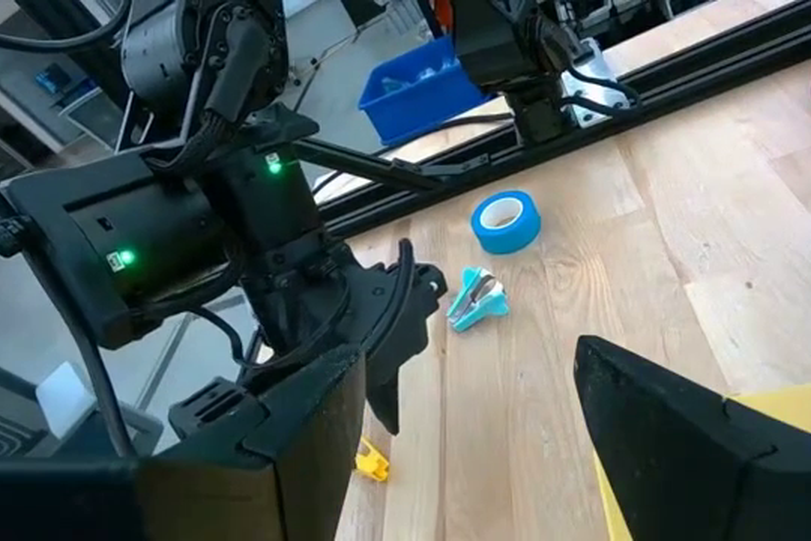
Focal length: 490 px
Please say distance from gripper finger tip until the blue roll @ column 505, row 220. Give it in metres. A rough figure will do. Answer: 0.37
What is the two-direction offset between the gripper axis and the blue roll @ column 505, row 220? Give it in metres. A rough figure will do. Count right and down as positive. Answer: 0.07, 0.06
